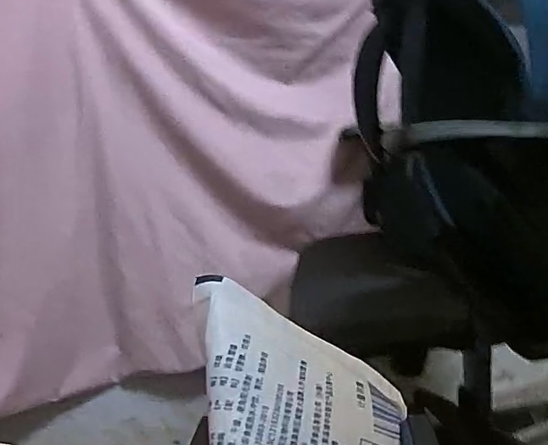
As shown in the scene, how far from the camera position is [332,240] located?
0.981 metres

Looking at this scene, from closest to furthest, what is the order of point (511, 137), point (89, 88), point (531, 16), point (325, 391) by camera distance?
point (325, 391)
point (511, 137)
point (531, 16)
point (89, 88)

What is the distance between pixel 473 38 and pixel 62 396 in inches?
41.96

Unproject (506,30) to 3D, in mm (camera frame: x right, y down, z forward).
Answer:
(259, -230, 528)

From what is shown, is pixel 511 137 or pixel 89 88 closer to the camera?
pixel 511 137

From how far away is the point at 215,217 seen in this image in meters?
1.058

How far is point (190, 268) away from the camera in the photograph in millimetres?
1057

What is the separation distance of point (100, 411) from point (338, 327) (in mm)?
774

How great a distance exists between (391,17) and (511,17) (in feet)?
0.530

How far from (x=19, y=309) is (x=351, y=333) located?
2.591ft

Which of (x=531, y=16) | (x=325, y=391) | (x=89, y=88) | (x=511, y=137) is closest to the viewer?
(x=325, y=391)

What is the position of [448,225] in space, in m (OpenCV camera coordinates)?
(0.198, 0.000, 0.574)

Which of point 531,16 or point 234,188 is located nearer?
point 531,16

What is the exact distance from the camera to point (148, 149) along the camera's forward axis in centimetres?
103.1

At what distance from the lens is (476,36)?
1.793ft

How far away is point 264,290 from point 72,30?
690 millimetres

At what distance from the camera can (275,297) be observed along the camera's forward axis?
42.42 inches

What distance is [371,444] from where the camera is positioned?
0.354 ft

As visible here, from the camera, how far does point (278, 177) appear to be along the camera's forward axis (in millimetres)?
1045

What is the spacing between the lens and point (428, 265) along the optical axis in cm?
64.0

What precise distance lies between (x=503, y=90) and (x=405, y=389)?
0.826 meters

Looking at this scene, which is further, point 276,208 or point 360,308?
point 276,208

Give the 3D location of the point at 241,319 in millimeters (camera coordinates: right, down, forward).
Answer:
(-7, 22, 116)
